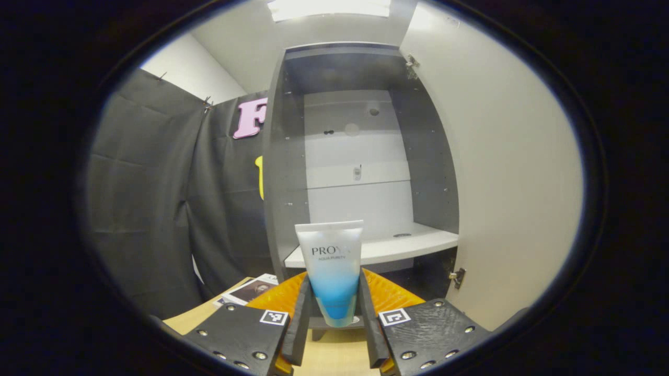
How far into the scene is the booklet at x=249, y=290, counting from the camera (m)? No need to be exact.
0.45 meters.
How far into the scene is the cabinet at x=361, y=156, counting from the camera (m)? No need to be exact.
0.58 meters.
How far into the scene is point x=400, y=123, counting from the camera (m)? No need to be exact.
0.55 meters.
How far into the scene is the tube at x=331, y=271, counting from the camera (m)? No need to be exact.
0.11 meters.
